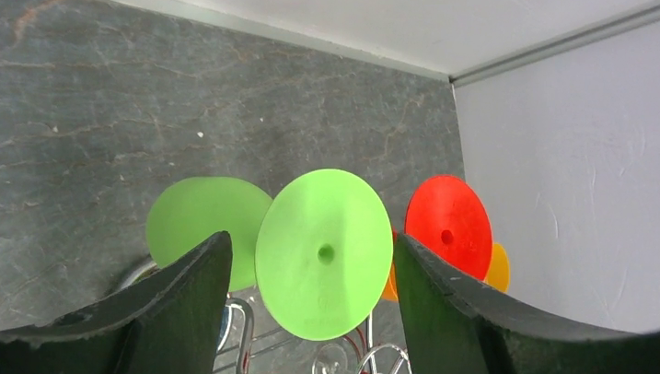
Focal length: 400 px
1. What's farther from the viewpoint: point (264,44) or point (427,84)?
point (427,84)
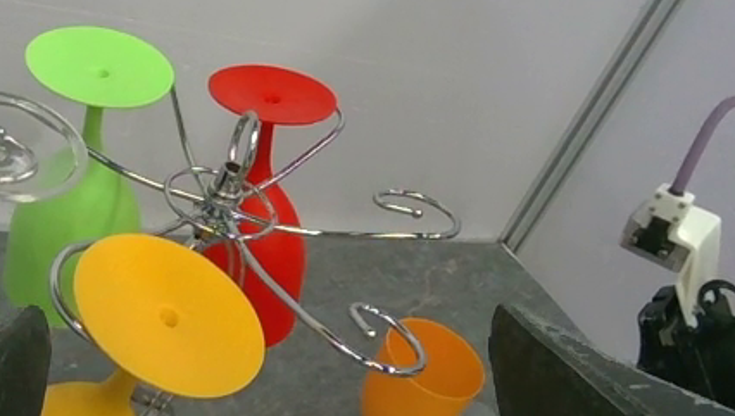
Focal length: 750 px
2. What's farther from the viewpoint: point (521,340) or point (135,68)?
point (135,68)
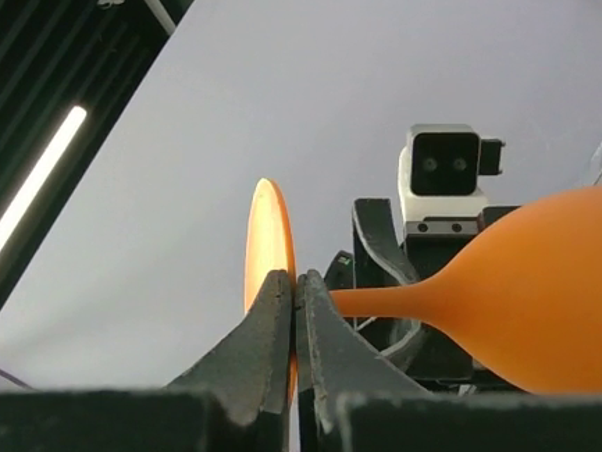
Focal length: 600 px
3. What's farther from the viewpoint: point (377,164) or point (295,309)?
point (377,164)
